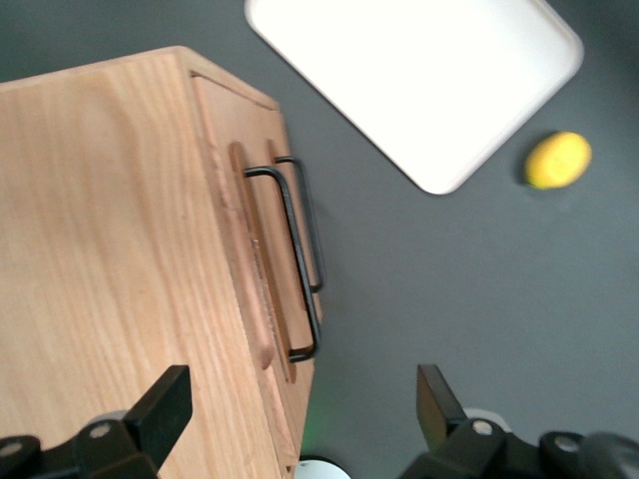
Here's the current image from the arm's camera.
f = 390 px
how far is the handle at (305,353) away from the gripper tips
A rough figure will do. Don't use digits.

Eighteen centimetres

